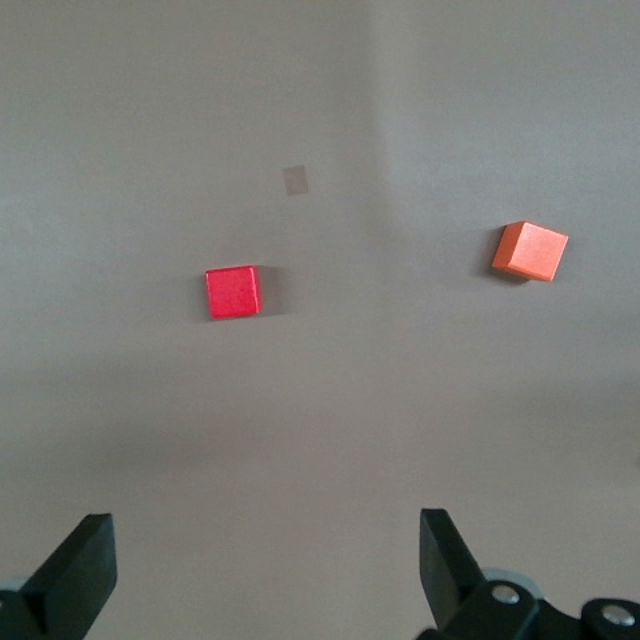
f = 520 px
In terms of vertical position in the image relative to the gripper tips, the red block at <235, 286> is further up.
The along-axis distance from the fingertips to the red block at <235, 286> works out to 37.3 cm.
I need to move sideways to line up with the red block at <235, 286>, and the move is 5.9 cm left.
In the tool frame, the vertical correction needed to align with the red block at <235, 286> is 7.1 cm up.
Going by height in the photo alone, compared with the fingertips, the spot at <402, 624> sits lower.
